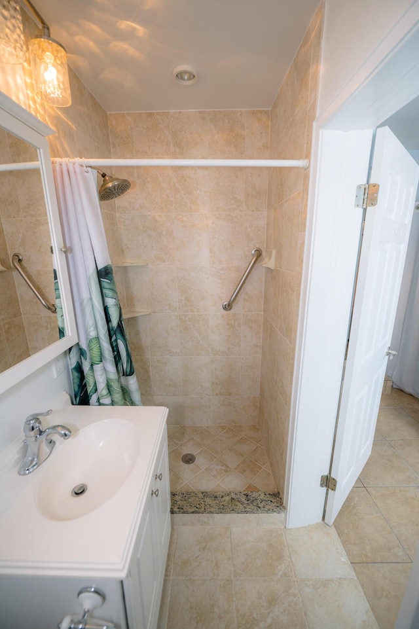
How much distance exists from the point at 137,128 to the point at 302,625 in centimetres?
284

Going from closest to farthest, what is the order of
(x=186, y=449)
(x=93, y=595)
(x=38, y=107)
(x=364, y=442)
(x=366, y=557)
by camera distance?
(x=93, y=595), (x=38, y=107), (x=366, y=557), (x=364, y=442), (x=186, y=449)

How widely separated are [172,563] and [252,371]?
4.18 ft

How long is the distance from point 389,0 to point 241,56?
87 cm

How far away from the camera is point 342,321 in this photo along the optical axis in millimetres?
1099

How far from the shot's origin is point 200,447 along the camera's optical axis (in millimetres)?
1919

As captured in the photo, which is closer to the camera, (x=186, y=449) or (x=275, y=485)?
(x=275, y=485)

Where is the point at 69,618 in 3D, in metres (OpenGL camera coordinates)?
(-0.32, -0.70, -0.56)

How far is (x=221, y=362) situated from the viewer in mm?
2053

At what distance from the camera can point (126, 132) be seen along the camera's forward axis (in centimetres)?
171

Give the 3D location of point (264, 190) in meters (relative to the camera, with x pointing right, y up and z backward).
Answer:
(0.40, 0.91, -1.76)

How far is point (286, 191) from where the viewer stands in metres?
1.34

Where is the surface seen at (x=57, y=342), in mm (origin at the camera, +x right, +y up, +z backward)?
(-654, -121, -1040)

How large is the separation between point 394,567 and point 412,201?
1.89m

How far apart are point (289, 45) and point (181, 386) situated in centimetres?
220

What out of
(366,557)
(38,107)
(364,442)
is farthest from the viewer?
(364,442)

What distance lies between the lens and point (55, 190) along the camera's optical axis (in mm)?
1040

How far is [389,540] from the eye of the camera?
4.36 feet

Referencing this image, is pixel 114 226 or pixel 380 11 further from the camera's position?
pixel 114 226

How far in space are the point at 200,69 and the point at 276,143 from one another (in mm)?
580

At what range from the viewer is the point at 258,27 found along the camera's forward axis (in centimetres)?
104

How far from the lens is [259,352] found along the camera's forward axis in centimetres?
204

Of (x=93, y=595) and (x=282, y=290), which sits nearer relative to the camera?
(x=93, y=595)
